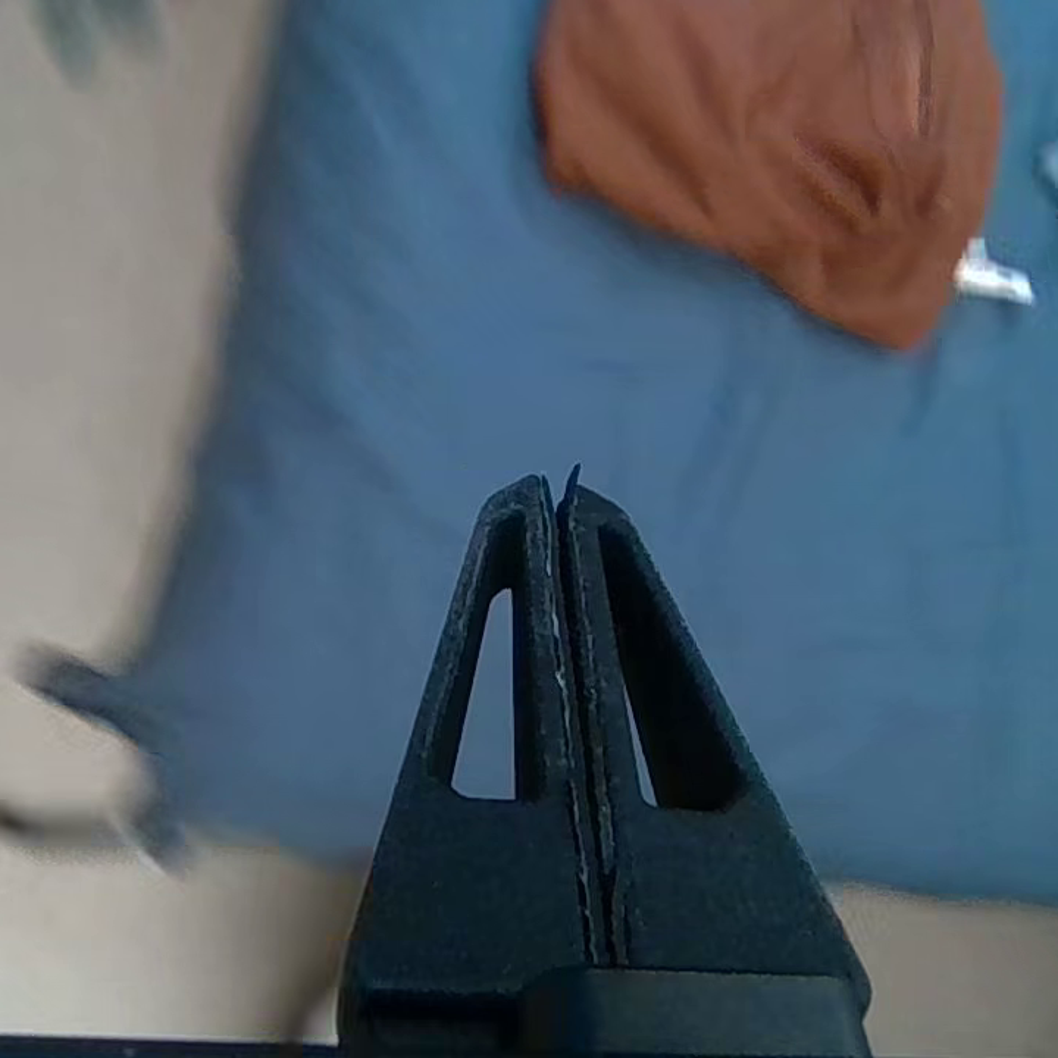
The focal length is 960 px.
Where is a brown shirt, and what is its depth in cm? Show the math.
Position in the image: (776, 147)
Edges: (545, 174), (994, 174)
Size in pixels = 994 - 545 = 449 px
Actual size ~ 24.8 cm
Depth = focal length * actual size / size in pixels = 960 * 24.8 / 449 = 53.0 cm
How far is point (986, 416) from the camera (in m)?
0.569
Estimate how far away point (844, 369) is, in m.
0.543
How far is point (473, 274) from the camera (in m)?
0.489
